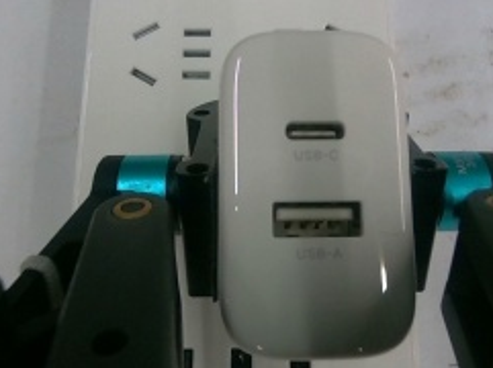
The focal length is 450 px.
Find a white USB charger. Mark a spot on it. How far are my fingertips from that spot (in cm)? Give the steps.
Where the fingertips would meet: pixel (292, 188), depth ≈ 11.2 cm
White USB charger: pixel (320, 195), depth ≈ 7.2 cm
Forward = object depth − fingertip depth = 7.2 − 11.2 = -4.0 cm
Right of the fingertips ≈ 0.1 cm
Down from the fingertips ≈ -0.1 cm
Total distance = √(forward² + right² + down²) = √((-4.0)² + 0.1² + (-0.1)²) = 4.0 cm
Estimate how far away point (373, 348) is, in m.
0.07
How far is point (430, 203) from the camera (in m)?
0.08
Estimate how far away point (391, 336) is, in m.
0.07
